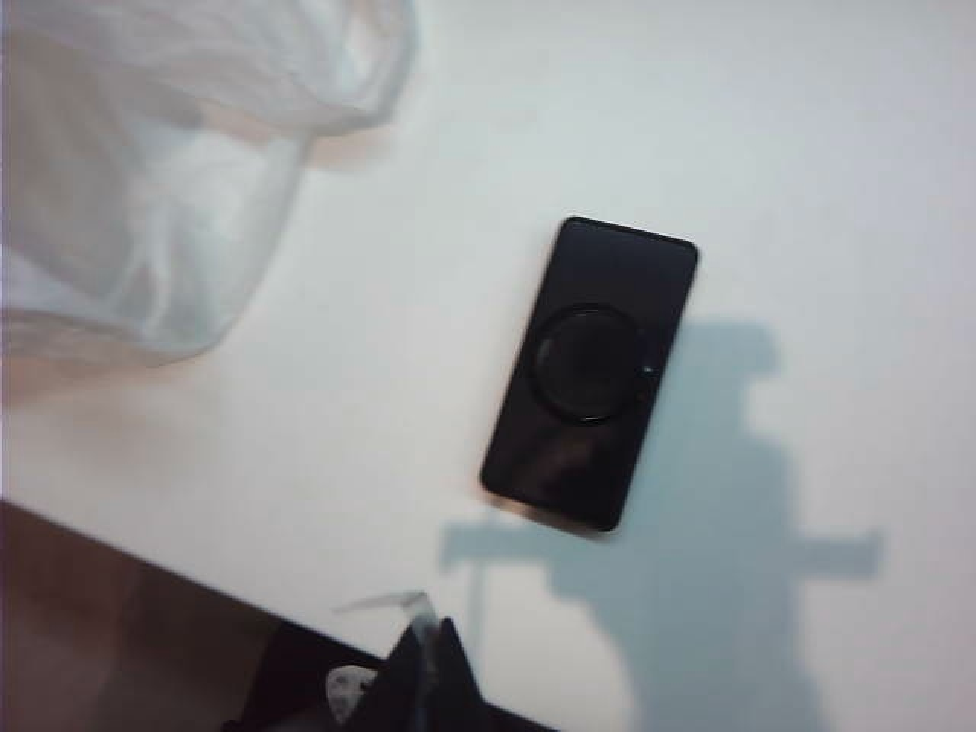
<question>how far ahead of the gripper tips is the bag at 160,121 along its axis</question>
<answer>359mm</answer>
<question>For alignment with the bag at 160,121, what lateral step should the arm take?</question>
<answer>left: 197mm</answer>
